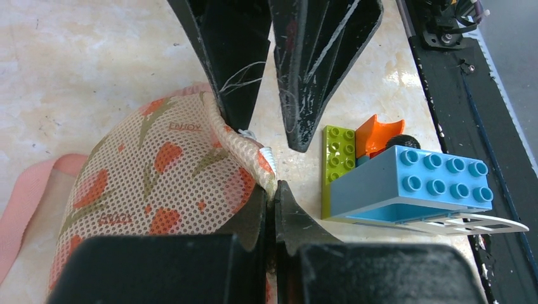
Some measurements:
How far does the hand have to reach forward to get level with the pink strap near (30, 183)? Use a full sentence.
Only counting the approach direction, the pink strap near (30, 183) is forward of the fingertip plane by 3.7 centimeters.
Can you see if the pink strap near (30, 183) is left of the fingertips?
Yes
